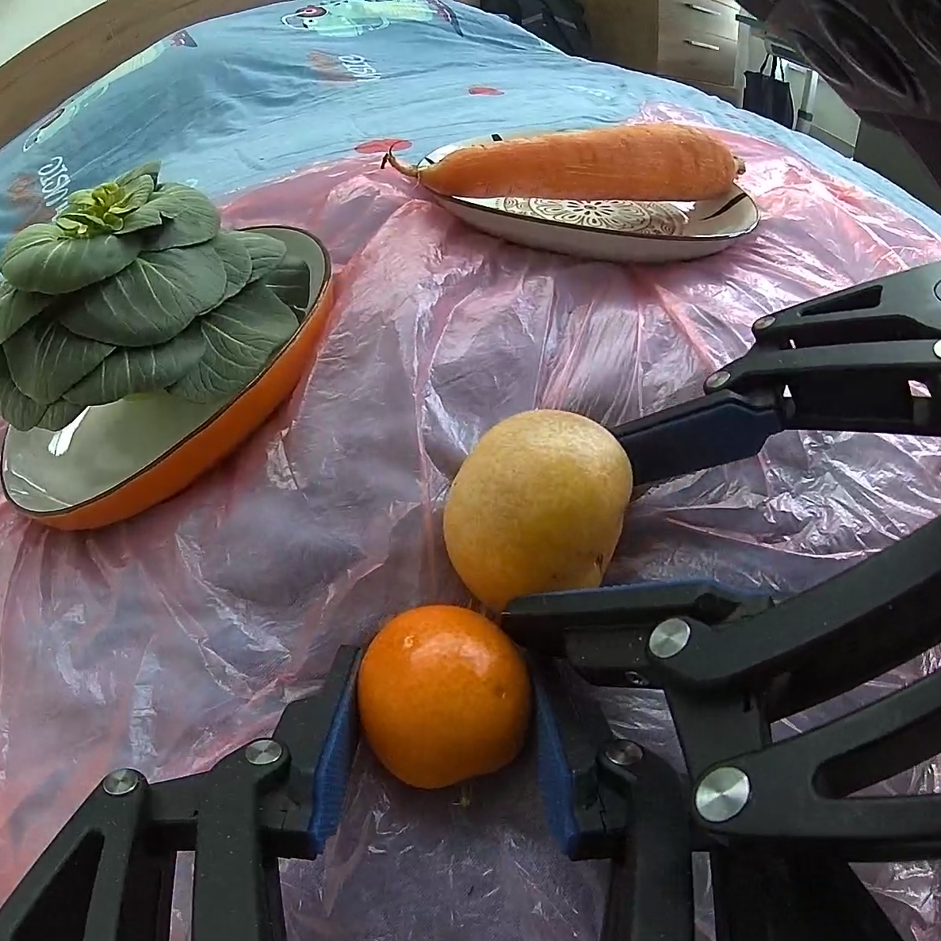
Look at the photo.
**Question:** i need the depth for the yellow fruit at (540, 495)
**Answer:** 99 mm.

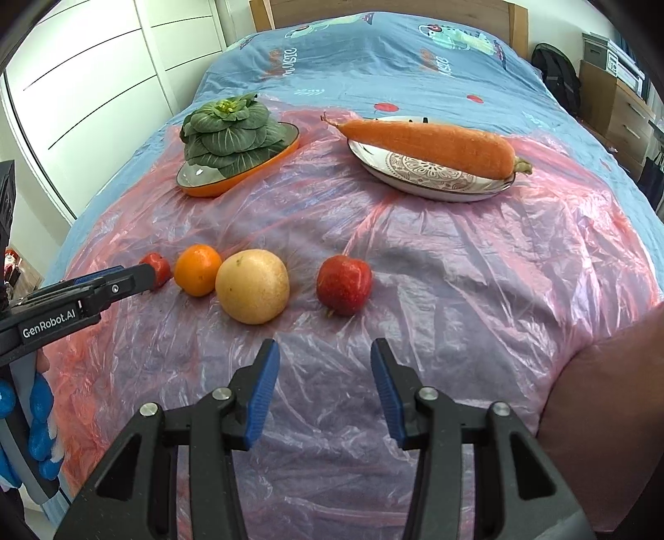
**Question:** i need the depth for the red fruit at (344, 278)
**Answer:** 145 mm.

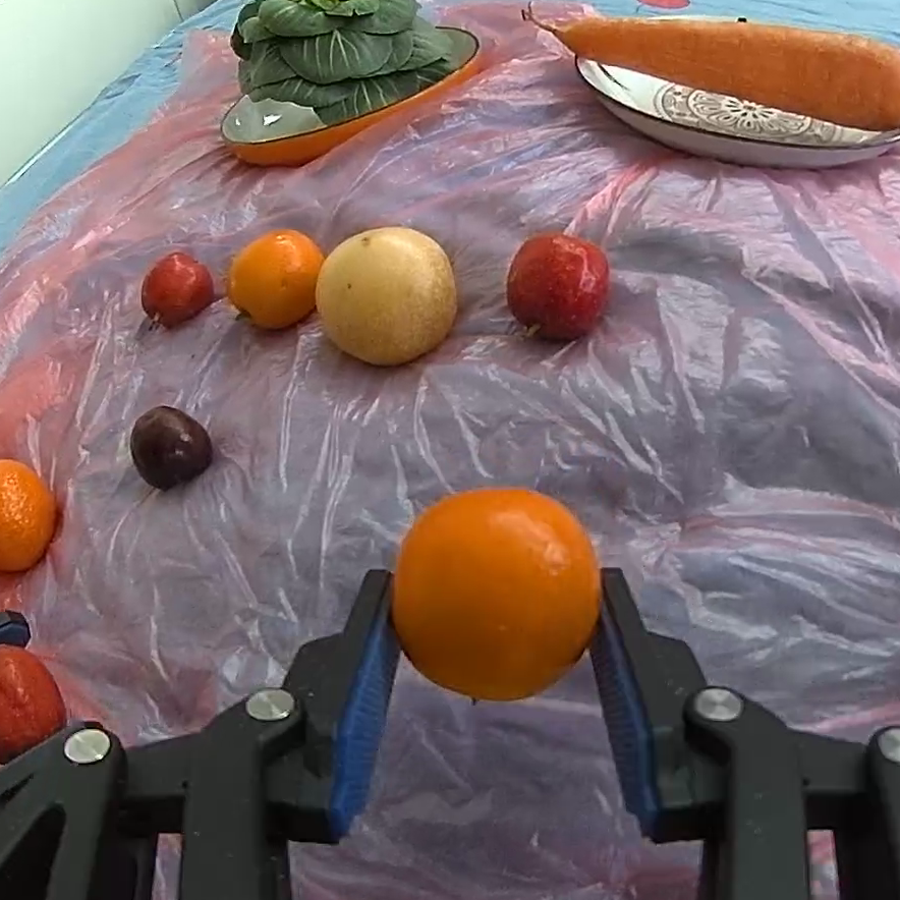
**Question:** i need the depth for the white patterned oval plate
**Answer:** 280 mm.

